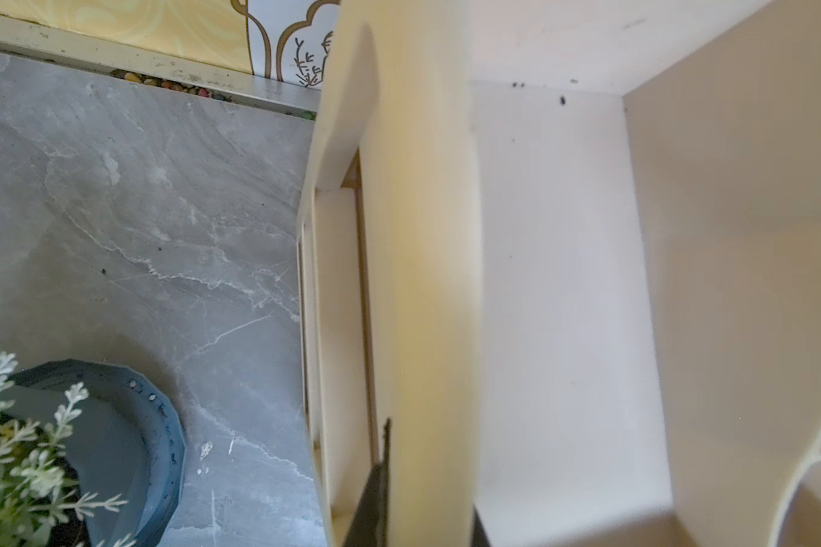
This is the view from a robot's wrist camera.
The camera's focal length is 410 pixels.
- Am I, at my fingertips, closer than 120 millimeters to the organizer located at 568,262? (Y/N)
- Y
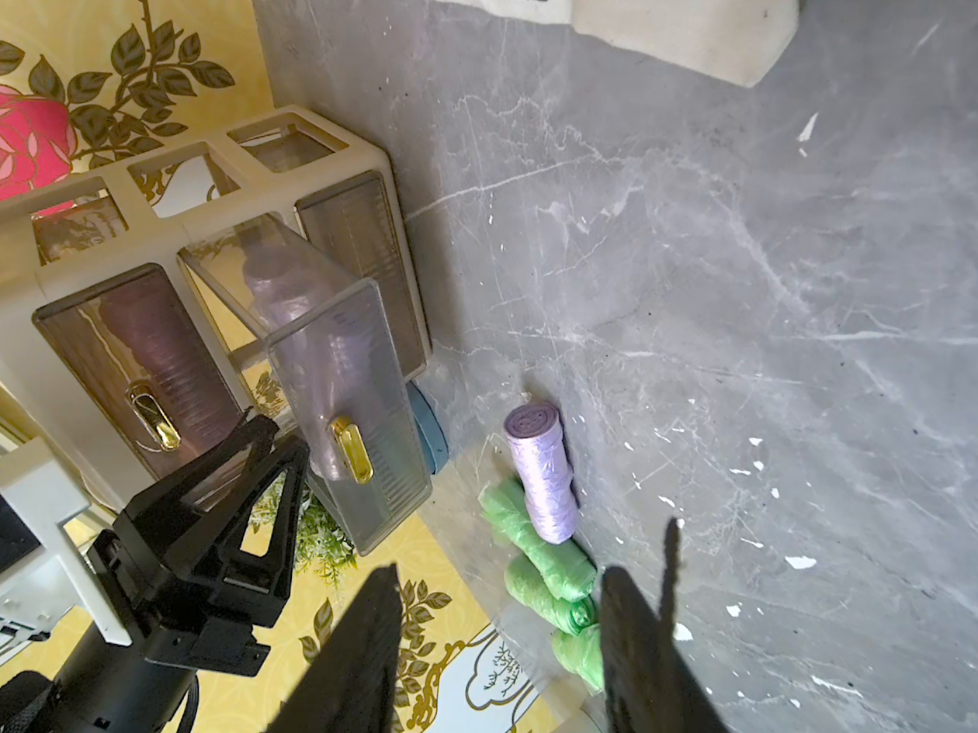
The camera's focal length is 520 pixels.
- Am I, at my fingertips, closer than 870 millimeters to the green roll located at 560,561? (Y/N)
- Y
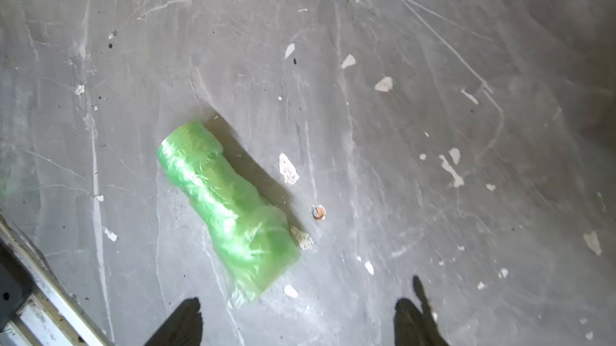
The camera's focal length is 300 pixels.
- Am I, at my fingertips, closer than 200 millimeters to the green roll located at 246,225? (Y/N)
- Y
